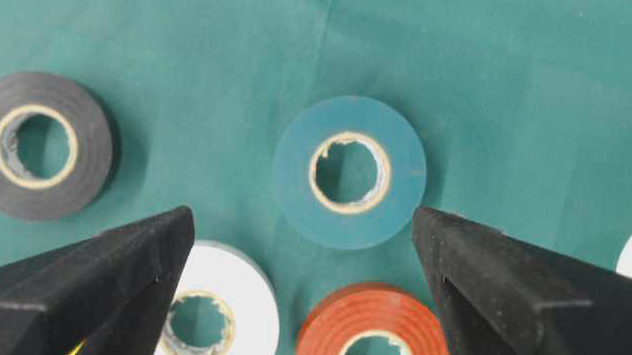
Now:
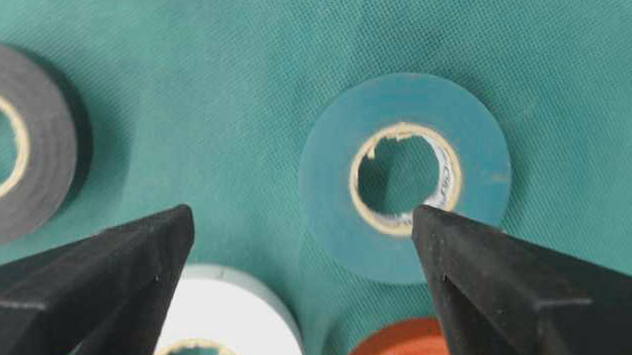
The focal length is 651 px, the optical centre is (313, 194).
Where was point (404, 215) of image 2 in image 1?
[349, 198]
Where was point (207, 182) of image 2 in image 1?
[206, 177]
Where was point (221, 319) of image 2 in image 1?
[216, 276]
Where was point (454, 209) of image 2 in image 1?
[385, 195]
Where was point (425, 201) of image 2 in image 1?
[365, 190]
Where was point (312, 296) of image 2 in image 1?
[284, 264]
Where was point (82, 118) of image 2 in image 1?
[115, 130]
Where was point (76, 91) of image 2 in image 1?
[111, 110]
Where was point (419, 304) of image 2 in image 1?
[364, 270]
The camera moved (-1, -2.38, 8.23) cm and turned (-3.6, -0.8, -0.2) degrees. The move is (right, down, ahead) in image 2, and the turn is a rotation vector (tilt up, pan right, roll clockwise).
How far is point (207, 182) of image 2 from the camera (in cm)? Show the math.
In image 1: (206, 177)
Lens distortion: small
Corrected for the turn = (206, 177) rotated by (3.6, 0.8, 0.2) degrees = (215, 136)
Parallax in y = 136 - 182 = -46 px
Pixels from centre = 136 - 194 = -58 px
Depth = (focal length * move down - pixels from centre * move ahead) / parallax = (651 * (-2.38) - (-58) * 8.23) / (-46) = (-1549.38 - (-477.34)) / (-46) = -1072.04 / (-46) = 23.3 cm
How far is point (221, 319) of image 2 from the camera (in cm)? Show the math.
In image 1: (216, 276)
Lens distortion: small
Corrected for the turn = (216, 276) rotated by (3.6, 0.8, 0.2) degrees = (226, 234)
Parallax in y = 234 - 319 = -85 px
Pixels from centre = 234 - 194 = 40 px
Depth = (focal length * move down - pixels from centre * move ahead) / parallax = (651 * (-2.38) - 40 * 8.23) / (-85) = (-1549.38 - 329.2) / (-85) = -1878.58 / (-85) = 22.1 cm
